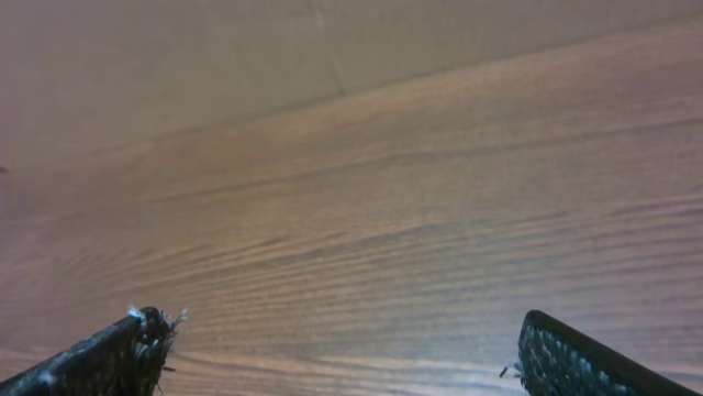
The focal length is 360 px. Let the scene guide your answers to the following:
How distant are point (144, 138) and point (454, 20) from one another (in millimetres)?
566

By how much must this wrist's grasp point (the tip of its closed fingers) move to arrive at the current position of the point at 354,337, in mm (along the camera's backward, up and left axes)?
(-185, -76, -5)

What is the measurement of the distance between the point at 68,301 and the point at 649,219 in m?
0.59

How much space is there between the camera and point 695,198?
263 mm

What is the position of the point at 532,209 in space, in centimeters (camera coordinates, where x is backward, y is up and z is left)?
(-30.2, -1.1, -15.6)

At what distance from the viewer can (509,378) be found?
0.23 m

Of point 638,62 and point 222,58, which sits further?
point 222,58

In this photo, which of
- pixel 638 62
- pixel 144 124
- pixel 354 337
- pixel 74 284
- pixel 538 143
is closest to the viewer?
pixel 354 337

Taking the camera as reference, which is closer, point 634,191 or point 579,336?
point 579,336

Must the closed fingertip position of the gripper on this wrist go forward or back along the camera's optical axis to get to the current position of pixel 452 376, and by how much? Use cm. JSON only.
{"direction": "forward", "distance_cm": 14.3}

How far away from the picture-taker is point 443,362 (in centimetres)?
24.6

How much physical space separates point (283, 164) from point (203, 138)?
8.20 inches

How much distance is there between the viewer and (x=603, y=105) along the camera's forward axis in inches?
13.84

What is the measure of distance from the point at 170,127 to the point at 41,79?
0.718ft

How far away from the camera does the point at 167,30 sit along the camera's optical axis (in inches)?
19.62

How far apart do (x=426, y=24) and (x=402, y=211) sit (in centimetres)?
25.2

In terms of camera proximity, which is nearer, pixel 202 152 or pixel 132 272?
pixel 132 272

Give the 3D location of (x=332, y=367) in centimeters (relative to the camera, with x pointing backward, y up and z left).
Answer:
(-26.8, -13.0, 1.2)

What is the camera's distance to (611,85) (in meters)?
0.37

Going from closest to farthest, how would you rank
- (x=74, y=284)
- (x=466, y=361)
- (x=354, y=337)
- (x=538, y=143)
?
(x=466, y=361) → (x=354, y=337) → (x=538, y=143) → (x=74, y=284)

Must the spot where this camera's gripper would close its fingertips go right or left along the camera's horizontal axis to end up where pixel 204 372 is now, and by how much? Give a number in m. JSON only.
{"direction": "left", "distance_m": 0.122}

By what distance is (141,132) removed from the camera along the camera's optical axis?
0.65m

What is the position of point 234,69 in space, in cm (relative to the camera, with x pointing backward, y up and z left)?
(-52.8, 18.7, 16.9)

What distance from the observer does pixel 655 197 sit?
27.3 centimetres

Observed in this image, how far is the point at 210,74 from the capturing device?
1.771ft

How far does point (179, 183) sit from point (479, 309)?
443 mm

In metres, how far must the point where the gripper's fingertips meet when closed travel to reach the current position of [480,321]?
0.20
